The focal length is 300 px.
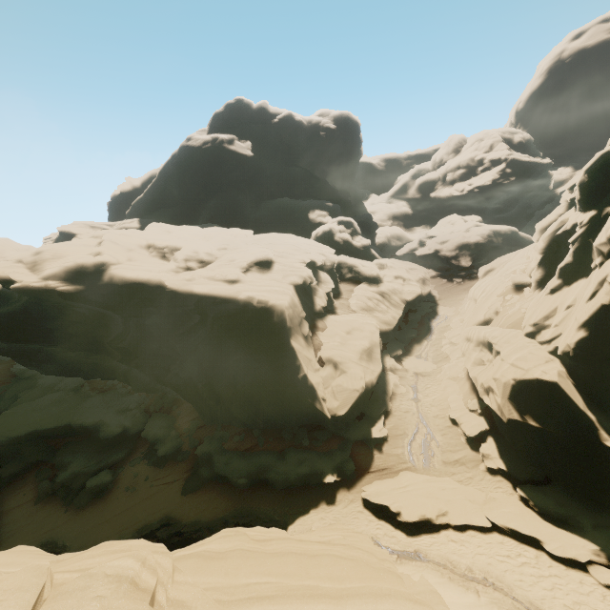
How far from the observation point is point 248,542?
30.4 ft

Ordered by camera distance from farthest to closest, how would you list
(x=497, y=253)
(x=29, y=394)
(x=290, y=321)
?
(x=497, y=253), (x=29, y=394), (x=290, y=321)

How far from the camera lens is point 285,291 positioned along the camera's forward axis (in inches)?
903

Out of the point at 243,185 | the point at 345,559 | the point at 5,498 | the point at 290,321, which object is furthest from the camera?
the point at 243,185

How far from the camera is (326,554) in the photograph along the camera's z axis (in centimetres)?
888

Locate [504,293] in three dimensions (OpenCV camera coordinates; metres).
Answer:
(16.87, -1.01, 25.77)

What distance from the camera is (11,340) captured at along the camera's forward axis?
73.1 feet

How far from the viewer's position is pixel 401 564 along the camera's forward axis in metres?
12.4

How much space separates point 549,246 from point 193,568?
26.6 m

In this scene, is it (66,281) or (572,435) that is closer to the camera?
(572,435)

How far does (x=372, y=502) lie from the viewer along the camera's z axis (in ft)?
50.6

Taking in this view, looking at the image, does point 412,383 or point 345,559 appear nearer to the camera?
point 345,559

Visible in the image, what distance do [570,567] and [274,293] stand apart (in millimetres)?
19622

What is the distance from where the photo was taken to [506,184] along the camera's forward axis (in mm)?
57500

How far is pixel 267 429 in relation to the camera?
1989cm

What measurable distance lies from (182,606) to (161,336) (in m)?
18.7

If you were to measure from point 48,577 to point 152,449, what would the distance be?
20459mm

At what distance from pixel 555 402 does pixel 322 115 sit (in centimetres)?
7414

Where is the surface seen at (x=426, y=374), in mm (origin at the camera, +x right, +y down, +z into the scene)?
(10347, 5884, 25969)

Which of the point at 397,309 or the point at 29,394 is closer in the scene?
the point at 397,309

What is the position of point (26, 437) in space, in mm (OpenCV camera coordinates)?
(-22994, 10967, 25156)

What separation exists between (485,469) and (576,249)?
43.2ft

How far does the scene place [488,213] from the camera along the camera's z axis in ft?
238
